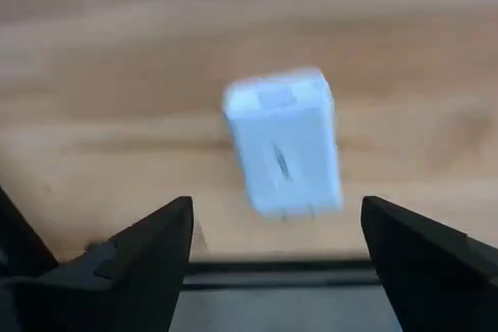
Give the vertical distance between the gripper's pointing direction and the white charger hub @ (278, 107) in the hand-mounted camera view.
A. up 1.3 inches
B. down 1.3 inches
A
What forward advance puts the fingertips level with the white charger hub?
0.4 inches
